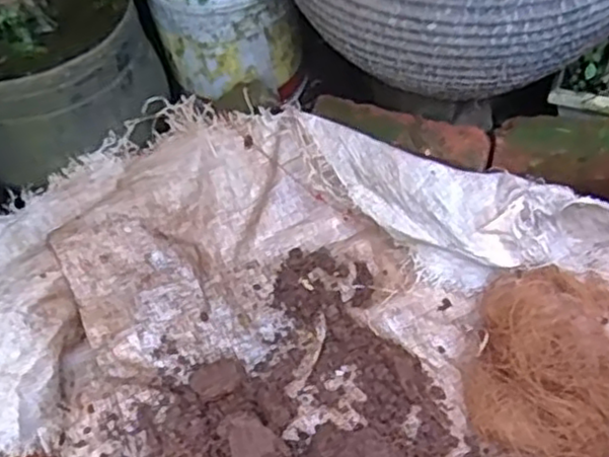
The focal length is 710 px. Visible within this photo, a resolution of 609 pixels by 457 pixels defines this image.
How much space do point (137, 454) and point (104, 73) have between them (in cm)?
38.1

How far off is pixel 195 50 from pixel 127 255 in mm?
276

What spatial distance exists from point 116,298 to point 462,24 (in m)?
0.412

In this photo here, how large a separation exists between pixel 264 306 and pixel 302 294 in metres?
0.044

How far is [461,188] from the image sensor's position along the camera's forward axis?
0.714m

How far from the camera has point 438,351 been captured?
28.15 inches

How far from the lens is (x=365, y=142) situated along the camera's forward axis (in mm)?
757

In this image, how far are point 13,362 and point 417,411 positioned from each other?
0.378 m

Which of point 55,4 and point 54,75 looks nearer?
point 54,75

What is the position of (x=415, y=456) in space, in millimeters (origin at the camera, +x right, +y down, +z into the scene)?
(103, 210, 631)

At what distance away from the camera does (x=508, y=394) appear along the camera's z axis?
641 mm

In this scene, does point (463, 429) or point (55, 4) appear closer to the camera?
point (463, 429)

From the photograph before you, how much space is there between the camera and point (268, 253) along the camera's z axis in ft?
2.635

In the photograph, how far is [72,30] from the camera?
0.802m

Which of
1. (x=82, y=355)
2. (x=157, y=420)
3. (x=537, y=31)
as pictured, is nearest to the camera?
(x=537, y=31)

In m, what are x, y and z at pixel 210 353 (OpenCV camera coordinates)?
(-0.095, 0.128, 0.724)

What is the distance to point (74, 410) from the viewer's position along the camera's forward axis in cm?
71.9

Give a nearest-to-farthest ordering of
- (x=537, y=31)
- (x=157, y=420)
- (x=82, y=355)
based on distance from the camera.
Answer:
1. (x=537, y=31)
2. (x=157, y=420)
3. (x=82, y=355)

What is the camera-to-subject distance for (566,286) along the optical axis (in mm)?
707

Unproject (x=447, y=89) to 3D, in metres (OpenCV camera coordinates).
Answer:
(0.140, -0.134, 0.697)

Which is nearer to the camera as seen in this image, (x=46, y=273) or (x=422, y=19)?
(x=422, y=19)

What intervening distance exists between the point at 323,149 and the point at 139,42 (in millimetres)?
229

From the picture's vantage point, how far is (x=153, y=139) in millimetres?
801
